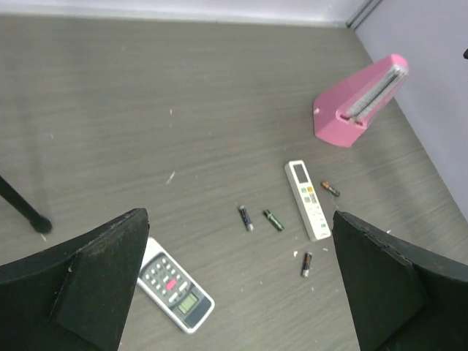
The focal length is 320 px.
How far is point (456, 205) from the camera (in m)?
0.79
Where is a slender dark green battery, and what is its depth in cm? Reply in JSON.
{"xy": [271, 219], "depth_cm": 53.9}
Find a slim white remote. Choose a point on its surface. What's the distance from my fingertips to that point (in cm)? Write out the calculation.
Where the fingertips would meet: at (238, 215), depth: about 14.9 cm
Slim white remote: at (170, 287), depth: about 41.5 cm
Forward = object depth - fingertip depth = 41.5 - 14.9 = 26.6 cm
Right of the fingertips: about -9.5 cm
Down from the fingertips: about 12.8 cm
Straight-line distance = sqrt(forward^2 + right^2 + down^2) = sqrt(26.6^2 + (-9.5)^2 + 12.8^2) = 31.0 cm
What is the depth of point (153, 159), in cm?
49.8
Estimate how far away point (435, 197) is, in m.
0.76
